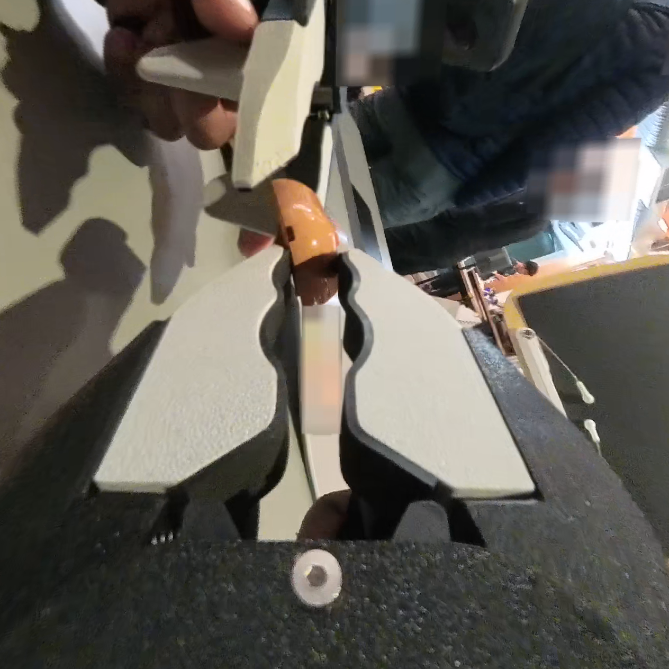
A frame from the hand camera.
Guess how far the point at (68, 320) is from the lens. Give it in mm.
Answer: 156 mm
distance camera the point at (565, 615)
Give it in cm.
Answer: 5.4 cm
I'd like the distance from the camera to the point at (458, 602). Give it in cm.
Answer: 5.4 cm
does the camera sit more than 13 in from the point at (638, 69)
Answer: Yes
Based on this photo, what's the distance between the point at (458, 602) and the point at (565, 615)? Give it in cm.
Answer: 1.2 cm
